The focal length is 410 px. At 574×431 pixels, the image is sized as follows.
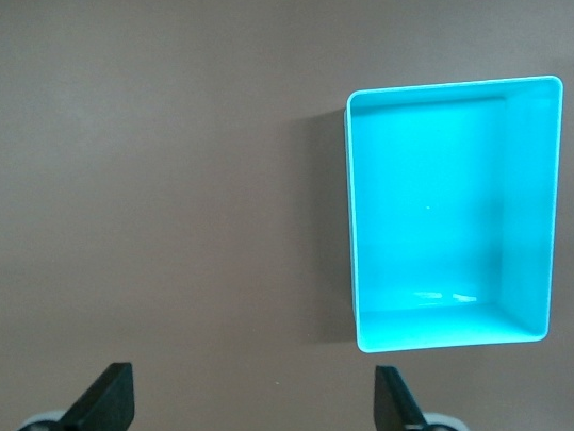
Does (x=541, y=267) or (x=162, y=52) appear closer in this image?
(x=541, y=267)

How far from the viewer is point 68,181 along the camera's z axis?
0.586m

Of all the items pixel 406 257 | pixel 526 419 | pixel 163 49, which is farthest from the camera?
pixel 526 419

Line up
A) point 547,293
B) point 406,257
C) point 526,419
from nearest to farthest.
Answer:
1. point 547,293
2. point 406,257
3. point 526,419

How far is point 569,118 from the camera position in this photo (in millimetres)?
567

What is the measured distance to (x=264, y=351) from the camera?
0.627 meters

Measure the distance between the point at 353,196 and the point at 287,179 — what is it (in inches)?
4.66

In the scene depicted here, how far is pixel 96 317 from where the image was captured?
62.0 cm

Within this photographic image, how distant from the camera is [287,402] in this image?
0.641 m

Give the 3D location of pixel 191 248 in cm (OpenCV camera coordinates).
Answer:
(-14.0, 4.8, 60.1)

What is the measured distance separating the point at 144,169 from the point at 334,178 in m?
0.270

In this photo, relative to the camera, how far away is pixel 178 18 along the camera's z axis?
549mm

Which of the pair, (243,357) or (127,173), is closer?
(127,173)

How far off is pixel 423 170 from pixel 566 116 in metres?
0.206

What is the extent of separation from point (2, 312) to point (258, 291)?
0.395 meters

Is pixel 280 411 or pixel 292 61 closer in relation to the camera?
pixel 292 61

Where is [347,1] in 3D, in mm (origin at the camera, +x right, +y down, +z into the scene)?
(80, -281, 545)

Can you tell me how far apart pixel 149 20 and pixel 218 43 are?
9.6 centimetres

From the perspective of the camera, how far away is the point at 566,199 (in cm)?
58.5

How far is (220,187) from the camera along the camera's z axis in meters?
0.587

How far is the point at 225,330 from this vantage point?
0.622m

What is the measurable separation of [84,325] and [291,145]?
0.415 m

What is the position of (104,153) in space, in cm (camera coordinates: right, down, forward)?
(-25.7, -8.7, 57.9)
